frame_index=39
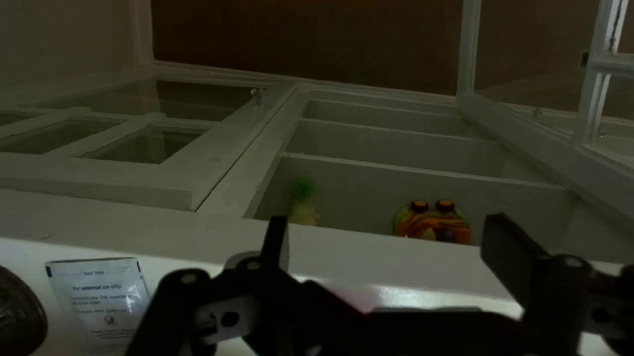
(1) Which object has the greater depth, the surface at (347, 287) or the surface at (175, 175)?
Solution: the surface at (175, 175)
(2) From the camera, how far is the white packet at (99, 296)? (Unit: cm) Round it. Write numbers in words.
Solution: twenty-four centimetres
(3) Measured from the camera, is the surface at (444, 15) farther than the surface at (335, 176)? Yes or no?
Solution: yes
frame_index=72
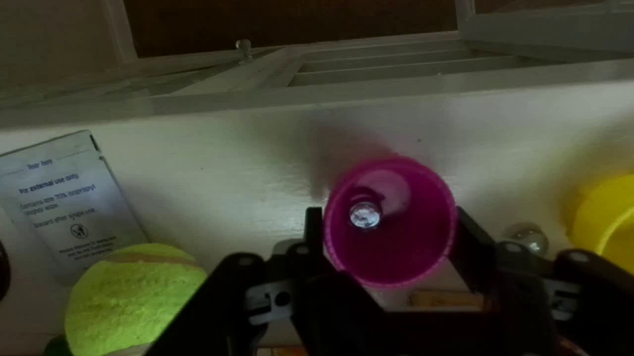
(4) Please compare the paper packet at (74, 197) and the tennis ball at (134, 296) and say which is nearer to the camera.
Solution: the tennis ball
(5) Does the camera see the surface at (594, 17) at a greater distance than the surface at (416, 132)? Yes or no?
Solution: yes
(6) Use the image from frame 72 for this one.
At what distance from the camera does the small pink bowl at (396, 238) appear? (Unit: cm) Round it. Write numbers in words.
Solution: seventeen centimetres
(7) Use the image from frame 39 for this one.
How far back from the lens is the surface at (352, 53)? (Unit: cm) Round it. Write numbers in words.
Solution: one hundred twenty centimetres
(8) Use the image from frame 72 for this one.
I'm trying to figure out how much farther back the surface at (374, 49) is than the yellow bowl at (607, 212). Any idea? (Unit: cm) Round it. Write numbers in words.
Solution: ninety-three centimetres
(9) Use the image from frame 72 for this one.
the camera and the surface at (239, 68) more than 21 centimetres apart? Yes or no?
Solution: yes
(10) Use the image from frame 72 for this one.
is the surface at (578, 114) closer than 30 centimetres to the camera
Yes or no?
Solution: yes
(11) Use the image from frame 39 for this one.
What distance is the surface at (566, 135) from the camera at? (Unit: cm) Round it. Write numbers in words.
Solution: sixty centimetres
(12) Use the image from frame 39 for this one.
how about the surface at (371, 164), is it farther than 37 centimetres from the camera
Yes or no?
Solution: yes
